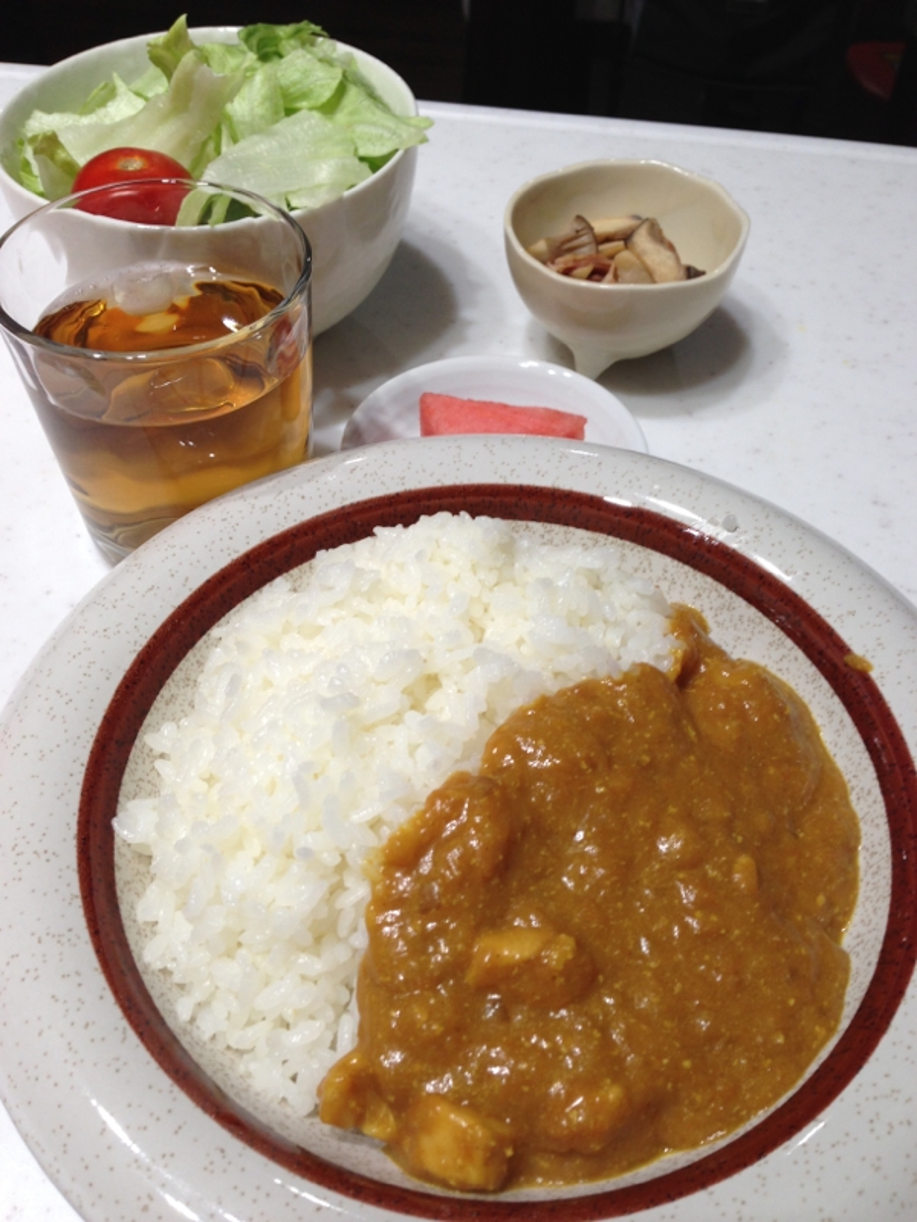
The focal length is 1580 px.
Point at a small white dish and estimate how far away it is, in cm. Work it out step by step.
Pixel: (497, 387)
Edge pixels: (366, 399), (619, 399)
Apparent size = 619 − 366 = 253 px
True size ≈ 8.4 cm
Distance = focal length × true size ÷ apparent size = 1580 × 8.4 ÷ 253 = 52.5 cm
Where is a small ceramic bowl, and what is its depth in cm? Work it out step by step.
Pixel: (625, 304)
Edge pixels: (512, 277), (748, 231)
Apparent size = √((748 − 512)² + (277 − 231)²) = 240 px
True size ≈ 8.4 cm
Distance = focal length × true size ÷ apparent size = 1580 × 8.4 ÷ 240 = 55.3 cm
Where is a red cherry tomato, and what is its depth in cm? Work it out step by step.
Pixel: (130, 194)
Edge pixels: (75, 177), (187, 193)
Apparent size = √((187 − 75)² + (193 − 177)²) = 113 px
True size ≈ 3.4 cm
Distance = focal length × true size ÷ apparent size = 1580 × 3.4 ÷ 113 = 47.5 cm
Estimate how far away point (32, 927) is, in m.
0.363
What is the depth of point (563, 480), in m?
0.450
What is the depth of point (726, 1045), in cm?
37.5
